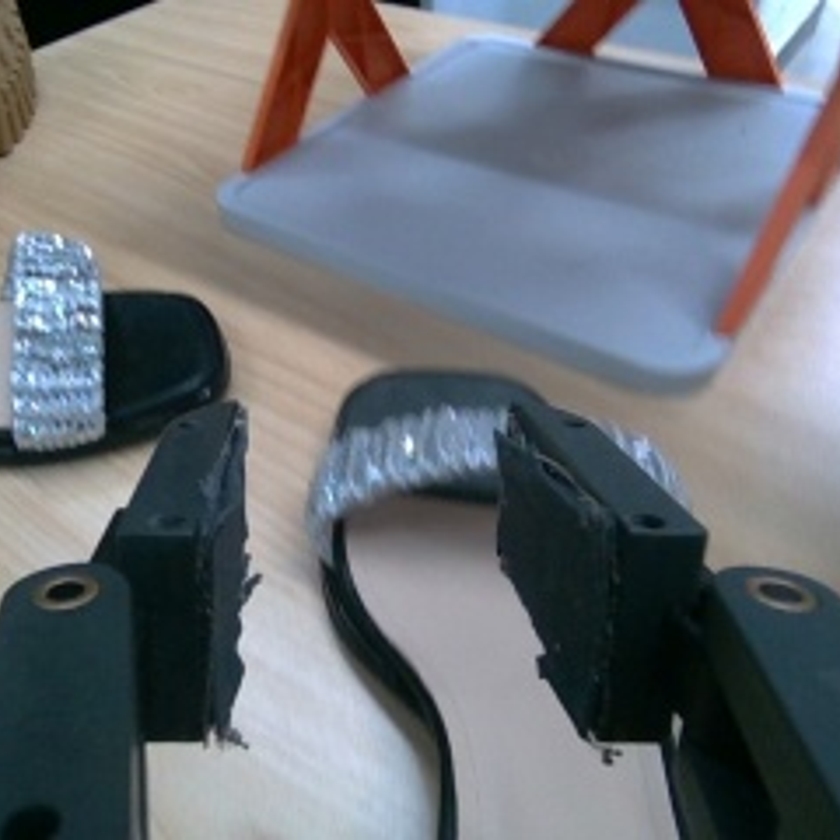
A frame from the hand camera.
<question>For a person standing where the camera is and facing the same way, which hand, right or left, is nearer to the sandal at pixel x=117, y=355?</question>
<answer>left</answer>
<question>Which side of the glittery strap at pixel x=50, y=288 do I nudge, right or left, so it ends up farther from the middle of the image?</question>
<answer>right</answer>
